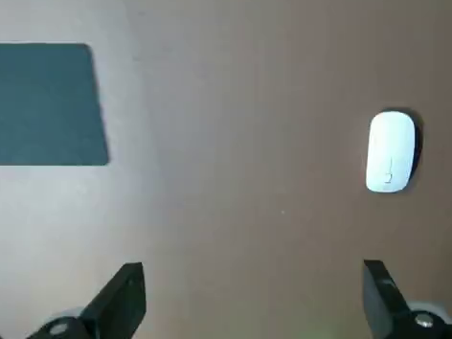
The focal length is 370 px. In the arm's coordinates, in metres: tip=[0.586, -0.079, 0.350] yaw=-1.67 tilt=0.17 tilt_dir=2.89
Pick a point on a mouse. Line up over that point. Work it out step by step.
Mouse: pixel (391, 150)
Going straight down, the gripper lands at: (278, 101)
Offset right in the image ≈ 0.149 m
Offset up in the image ≈ -0.065 m
Image right, in the arm's axes = (cos(yaw), sin(yaw)) = (cos(-1.67), sin(-1.67)) = (-0.099, -0.995)
Image up, in the arm's axes = (-sin(yaw), cos(yaw)) = (0.995, -0.099)
Move = offset right × image right + offset up × image up = 0.149 × (-0.099, -0.995) + (-0.065) × (0.995, -0.099) = (-0.079, -0.142) m
Target = tip + move = (0.586, -0.079) + (-0.079, -0.142) = (0.507, -0.221) m
Distance to move = √((-0.079)² + (-0.142)²) = 0.162 m
Lined up to begin with (within 0.02 m)? 0.162 ≥ 0.02, so no
